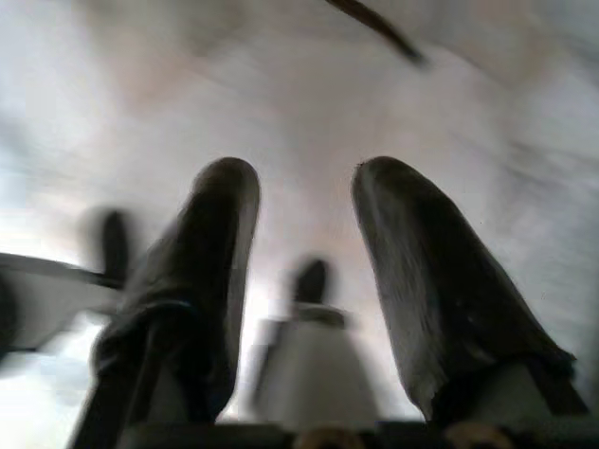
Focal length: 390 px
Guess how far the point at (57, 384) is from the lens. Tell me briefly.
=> Its depth is about 0.654 meters.
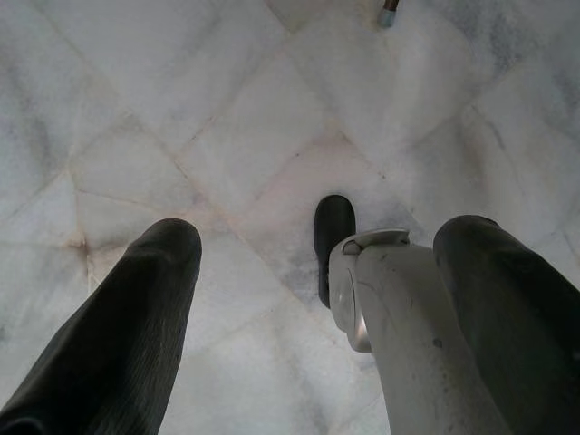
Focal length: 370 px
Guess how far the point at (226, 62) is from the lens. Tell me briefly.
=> Its depth is about 0.600 meters.
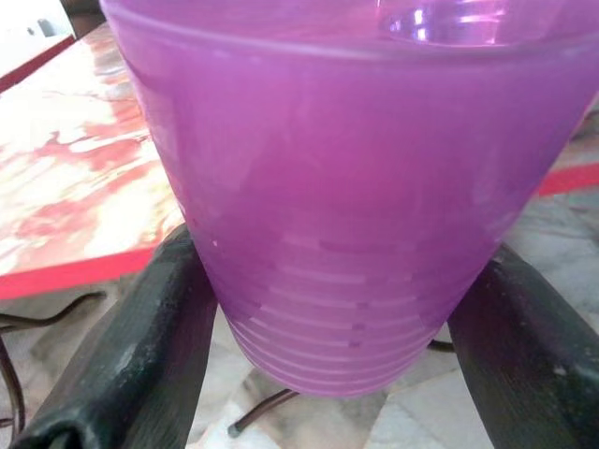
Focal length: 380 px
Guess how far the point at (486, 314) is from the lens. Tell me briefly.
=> Its depth is about 0.069 meters.
